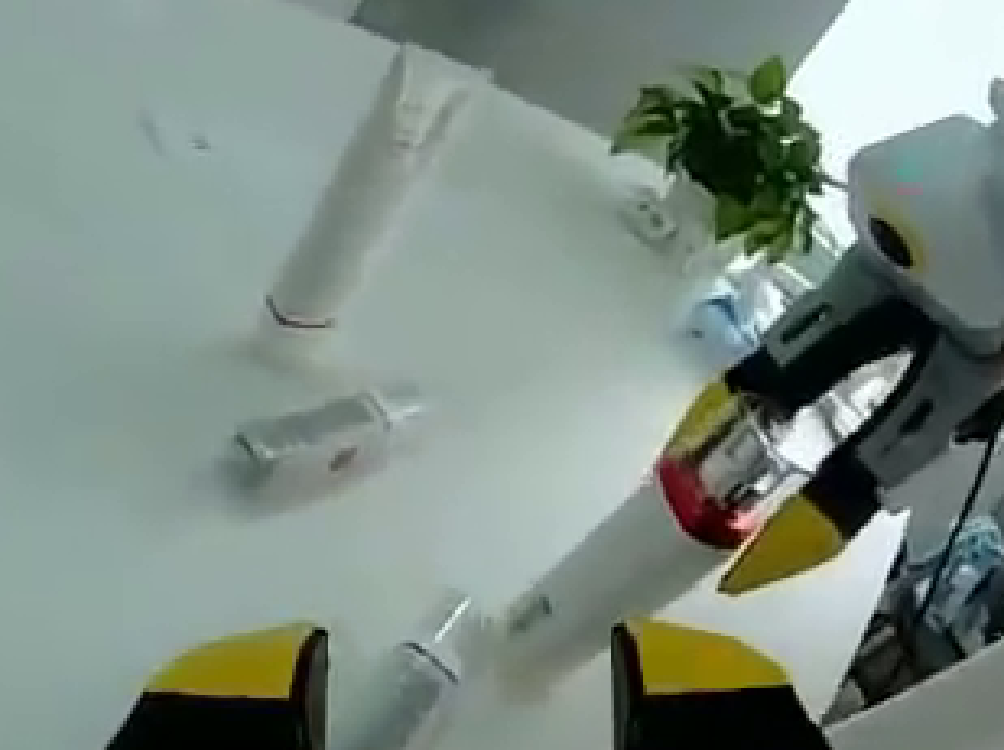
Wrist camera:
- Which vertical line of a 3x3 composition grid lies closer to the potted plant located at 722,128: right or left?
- Right
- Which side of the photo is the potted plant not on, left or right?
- Left
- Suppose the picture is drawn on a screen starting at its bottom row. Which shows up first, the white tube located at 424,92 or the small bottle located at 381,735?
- The small bottle
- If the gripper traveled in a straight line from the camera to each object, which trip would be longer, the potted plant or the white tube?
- The potted plant
